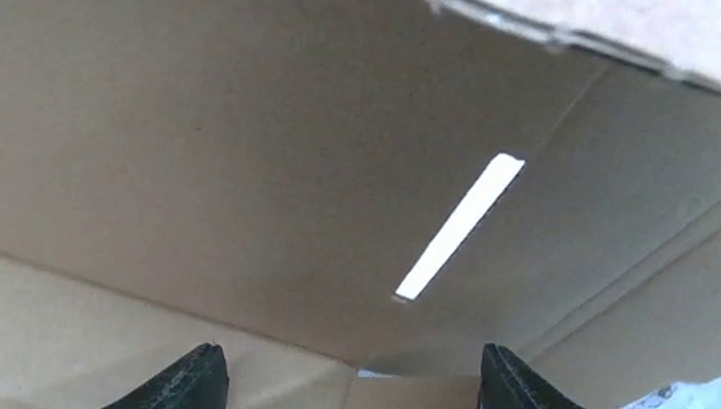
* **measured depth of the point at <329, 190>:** 0.110 m.
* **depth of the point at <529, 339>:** 0.138 m.
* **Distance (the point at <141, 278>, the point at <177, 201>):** 0.037 m.
